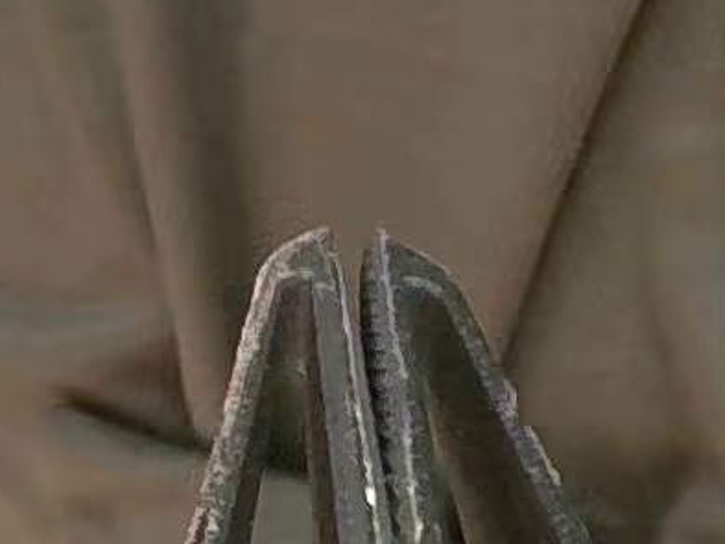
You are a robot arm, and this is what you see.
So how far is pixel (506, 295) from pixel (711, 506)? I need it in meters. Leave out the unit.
0.043
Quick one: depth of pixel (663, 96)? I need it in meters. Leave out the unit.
0.169
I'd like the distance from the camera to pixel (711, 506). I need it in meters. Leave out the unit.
0.178
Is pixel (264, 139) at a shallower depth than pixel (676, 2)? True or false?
False
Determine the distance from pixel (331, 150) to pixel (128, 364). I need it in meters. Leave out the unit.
0.070
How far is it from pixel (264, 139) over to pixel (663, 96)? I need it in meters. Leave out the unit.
0.068
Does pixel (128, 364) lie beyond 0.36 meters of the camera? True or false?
False
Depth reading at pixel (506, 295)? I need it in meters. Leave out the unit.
0.187
